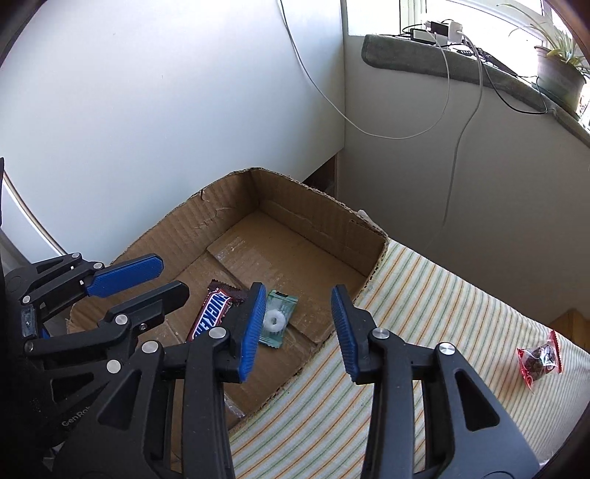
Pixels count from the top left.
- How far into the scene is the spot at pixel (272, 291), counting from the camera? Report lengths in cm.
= 19.4
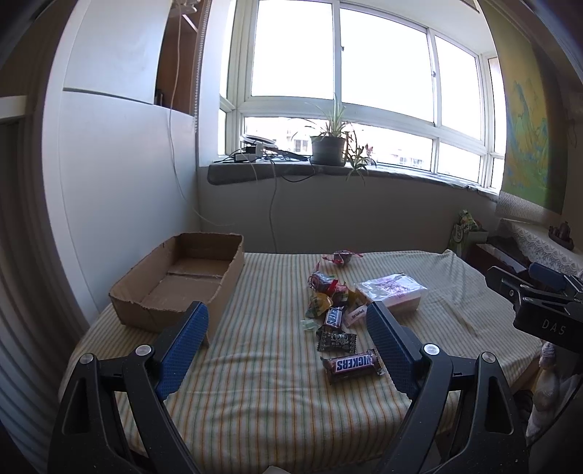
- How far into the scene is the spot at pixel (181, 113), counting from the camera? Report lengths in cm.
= 58.5
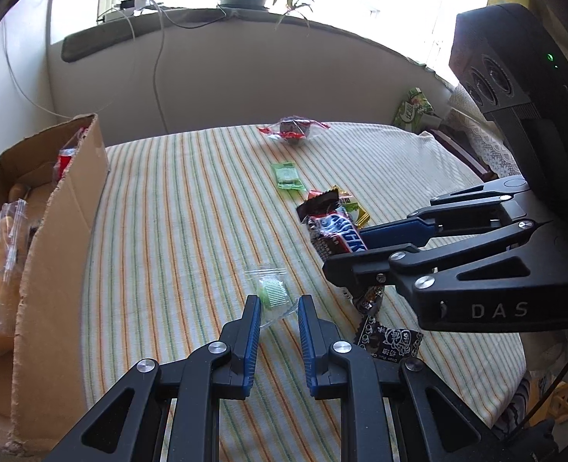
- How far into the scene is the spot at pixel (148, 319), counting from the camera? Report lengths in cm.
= 11.3
